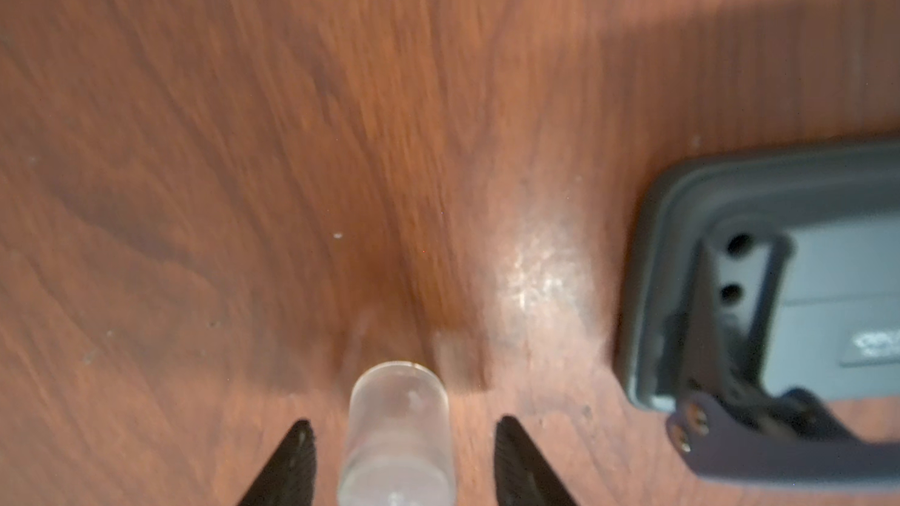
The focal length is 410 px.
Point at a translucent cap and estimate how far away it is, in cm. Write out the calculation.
Pixel: (396, 454)
Endpoints: (345, 452), (453, 452)
Span in the image = 453 - 345 = 108 px
Actual span ~ 2.4 cm
Distance from the camera = focal length * actual span / span in the image = 410 * 2.4 / 108 = 9.1 cm
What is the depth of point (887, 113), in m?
0.085
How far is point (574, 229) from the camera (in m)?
0.096
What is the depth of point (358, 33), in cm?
8.4
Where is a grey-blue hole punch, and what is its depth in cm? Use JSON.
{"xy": [845, 315], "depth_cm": 9.1}
